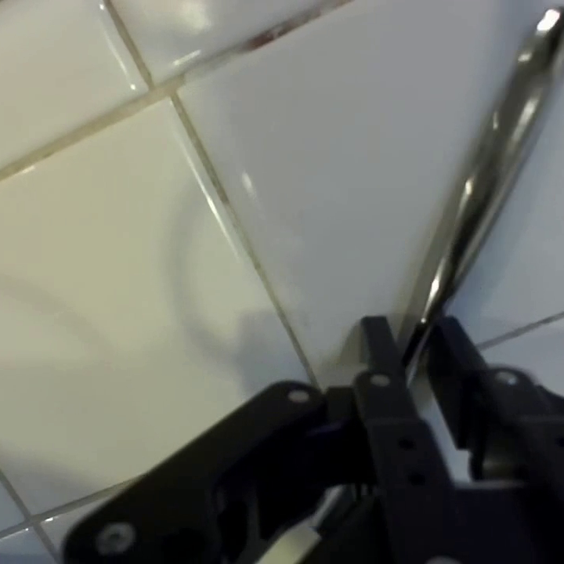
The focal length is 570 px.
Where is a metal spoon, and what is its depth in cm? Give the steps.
Location: (504, 143)
Edge pixels: (465, 180), (506, 199)
Size in pixels = √((506 - 465)² + (199 - 180)²) = 45 px
True size ≈ 1.3 cm
Distance = focal length · true size / size in pixels = 570 · 1.3 / 45 = 16.5 cm
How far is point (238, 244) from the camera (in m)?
0.17
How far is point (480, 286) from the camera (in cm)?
17.0
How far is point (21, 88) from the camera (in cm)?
16.1
